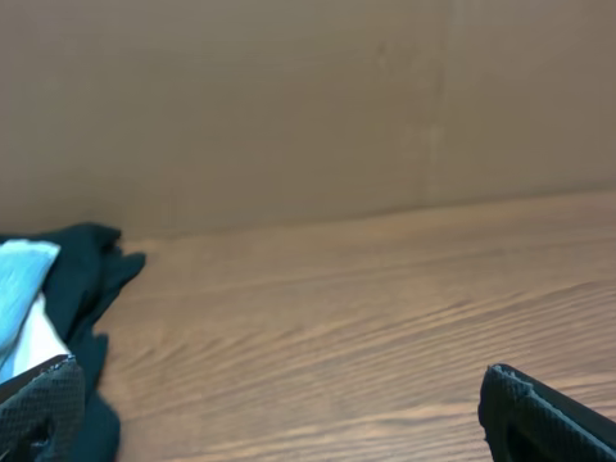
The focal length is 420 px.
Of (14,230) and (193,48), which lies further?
(14,230)

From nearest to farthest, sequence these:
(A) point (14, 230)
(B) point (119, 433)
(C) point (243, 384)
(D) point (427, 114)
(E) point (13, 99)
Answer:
(B) point (119, 433) < (C) point (243, 384) < (E) point (13, 99) < (A) point (14, 230) < (D) point (427, 114)

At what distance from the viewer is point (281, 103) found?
55.9 centimetres

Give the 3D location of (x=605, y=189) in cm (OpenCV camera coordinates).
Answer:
(54.3, -7.7, 78.6)

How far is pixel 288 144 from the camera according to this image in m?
0.588

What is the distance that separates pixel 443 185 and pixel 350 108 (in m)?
0.218

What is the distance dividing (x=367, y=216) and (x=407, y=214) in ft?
0.212

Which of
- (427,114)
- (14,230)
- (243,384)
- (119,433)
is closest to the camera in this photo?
(119,433)

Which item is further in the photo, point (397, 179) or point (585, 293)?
point (397, 179)

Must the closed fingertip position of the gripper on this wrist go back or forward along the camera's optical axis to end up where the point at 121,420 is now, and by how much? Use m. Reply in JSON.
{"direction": "forward", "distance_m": 0.216}

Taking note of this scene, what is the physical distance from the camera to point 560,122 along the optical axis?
27.74 inches

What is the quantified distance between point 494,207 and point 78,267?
24.76 inches

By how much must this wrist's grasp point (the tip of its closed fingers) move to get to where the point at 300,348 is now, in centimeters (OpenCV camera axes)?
(-0.1, 7.6, 29.5)

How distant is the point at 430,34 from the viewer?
1.876 feet

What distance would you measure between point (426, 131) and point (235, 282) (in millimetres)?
371

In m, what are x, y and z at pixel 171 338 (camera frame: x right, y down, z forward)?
(-0.134, 0.105, 0.400)

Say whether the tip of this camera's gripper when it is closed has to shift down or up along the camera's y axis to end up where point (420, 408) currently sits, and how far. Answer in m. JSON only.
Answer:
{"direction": "down", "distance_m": 0.104}

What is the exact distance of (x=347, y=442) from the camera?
299mm

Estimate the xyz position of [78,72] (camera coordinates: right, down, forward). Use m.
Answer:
(-0.270, -0.187, 0.474)

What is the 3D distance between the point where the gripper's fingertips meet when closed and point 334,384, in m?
0.272

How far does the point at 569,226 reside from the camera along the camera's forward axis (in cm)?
63.9

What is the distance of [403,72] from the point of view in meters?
0.588

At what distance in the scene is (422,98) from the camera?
61.5 centimetres

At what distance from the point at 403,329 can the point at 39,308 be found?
0.343m

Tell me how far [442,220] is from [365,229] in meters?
0.128

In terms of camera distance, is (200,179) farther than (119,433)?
Yes

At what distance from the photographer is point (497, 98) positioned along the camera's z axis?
0.651 metres
